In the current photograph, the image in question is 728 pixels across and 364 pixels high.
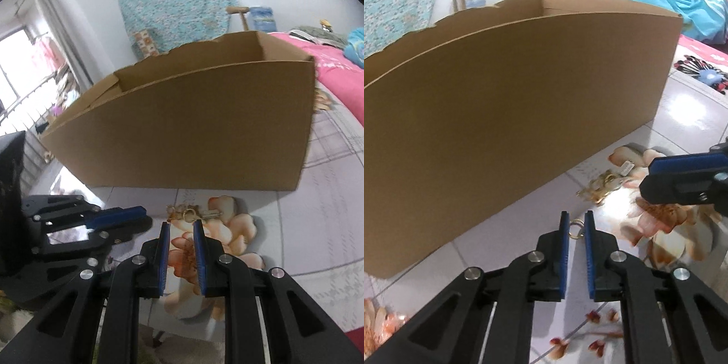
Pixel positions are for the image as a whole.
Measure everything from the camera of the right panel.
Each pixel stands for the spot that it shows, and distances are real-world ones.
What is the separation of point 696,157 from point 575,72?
86 millimetres

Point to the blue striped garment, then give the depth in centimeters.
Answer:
(669,5), 34.7 centimeters

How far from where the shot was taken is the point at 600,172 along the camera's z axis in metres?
0.154

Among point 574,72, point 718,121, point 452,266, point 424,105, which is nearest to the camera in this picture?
point 424,105

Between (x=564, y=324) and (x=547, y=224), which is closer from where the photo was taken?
(x=564, y=324)

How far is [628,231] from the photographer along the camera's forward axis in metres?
0.125

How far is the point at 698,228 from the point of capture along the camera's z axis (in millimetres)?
116

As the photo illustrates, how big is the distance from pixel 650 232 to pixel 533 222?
80mm

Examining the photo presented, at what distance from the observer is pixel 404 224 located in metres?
0.093

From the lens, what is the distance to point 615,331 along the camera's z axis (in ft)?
0.293

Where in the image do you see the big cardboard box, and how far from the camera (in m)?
(495,115), 0.084 m

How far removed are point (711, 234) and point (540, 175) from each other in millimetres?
134

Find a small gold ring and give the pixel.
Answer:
(576, 231)

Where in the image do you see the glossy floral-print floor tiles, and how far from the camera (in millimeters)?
[693, 112], 178 millimeters

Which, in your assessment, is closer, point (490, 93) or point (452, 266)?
point (490, 93)

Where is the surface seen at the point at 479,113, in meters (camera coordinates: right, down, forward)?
(-0.028, -0.027, 0.078)

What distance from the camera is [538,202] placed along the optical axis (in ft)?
0.474

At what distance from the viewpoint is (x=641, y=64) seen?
0.110m

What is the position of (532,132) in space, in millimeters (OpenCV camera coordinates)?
(-7, -26, 104)

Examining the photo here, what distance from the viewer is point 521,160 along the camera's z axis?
4.59 inches

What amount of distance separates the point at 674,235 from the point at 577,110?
4.14 inches
